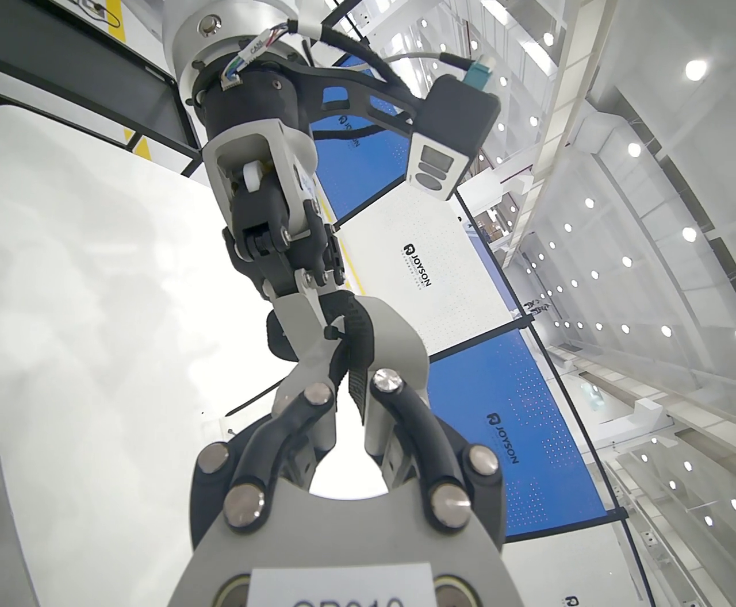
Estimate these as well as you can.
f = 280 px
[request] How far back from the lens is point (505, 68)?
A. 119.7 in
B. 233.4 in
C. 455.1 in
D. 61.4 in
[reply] A
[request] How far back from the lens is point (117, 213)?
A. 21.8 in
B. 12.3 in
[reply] B
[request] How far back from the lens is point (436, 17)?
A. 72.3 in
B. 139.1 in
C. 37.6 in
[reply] B
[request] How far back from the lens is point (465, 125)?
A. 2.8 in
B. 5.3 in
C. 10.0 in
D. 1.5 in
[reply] B
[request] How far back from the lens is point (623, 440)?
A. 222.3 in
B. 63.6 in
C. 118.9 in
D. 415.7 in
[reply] C
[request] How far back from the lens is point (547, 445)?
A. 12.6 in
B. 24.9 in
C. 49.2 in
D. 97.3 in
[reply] C
